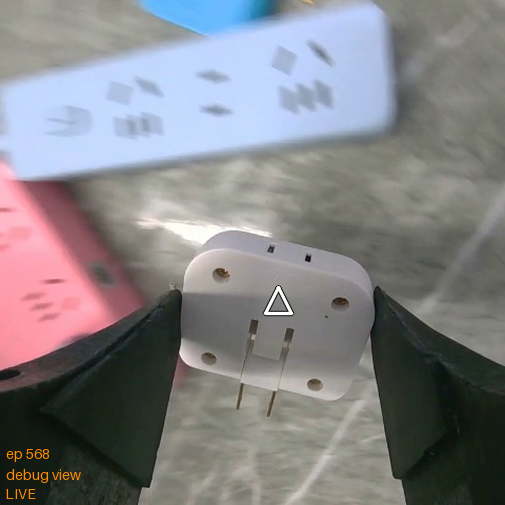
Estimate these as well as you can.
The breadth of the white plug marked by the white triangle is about 6 centimeters.
